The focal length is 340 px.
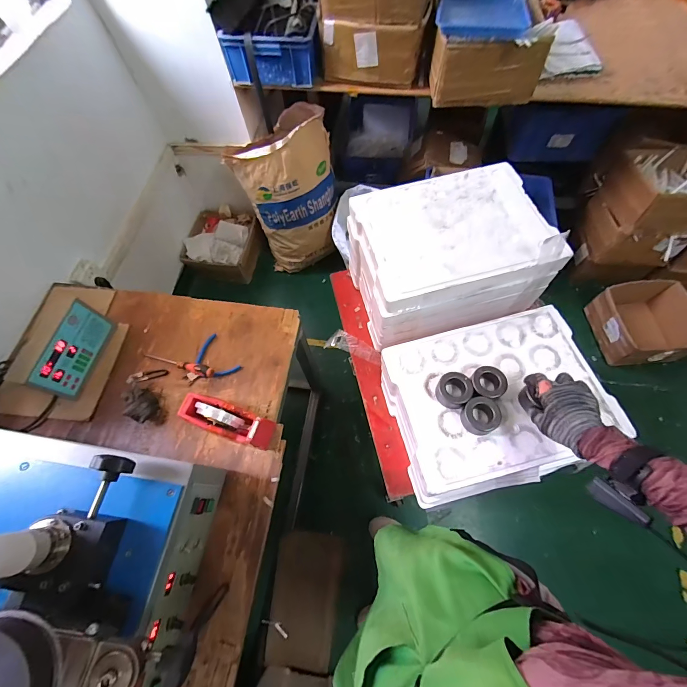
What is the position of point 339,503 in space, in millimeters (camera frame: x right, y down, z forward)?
(-15, 632, 1334)

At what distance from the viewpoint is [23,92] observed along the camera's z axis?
93.1cm

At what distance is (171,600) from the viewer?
2.046ft

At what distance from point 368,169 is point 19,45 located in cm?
140.7

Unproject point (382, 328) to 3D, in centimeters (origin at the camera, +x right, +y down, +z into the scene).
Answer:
(8.4, -3.3, 72.6)

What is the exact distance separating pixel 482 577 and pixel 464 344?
393mm

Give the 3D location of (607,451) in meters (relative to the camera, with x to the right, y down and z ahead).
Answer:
(0.347, 0.142, 0.443)

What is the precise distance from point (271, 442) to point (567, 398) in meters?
0.61

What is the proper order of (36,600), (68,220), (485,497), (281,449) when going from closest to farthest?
(36,600) → (281,449) → (68,220) → (485,497)

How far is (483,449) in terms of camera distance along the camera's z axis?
1.959 feet

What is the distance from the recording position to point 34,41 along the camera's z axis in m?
0.93

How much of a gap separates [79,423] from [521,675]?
3.374 ft

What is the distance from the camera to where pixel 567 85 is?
1.12m

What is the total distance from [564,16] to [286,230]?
129.1 centimetres

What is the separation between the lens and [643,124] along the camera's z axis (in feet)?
4.21

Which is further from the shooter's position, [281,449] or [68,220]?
[68,220]

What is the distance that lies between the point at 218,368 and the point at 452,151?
1.42 metres

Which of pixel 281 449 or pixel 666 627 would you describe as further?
pixel 666 627

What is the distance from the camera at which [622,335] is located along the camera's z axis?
1.38 meters

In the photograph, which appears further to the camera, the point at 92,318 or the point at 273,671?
the point at 273,671

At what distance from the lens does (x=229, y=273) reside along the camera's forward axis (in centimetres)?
168.4

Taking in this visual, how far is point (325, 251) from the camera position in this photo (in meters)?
1.65

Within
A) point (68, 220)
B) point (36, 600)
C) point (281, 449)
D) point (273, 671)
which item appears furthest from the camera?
point (68, 220)
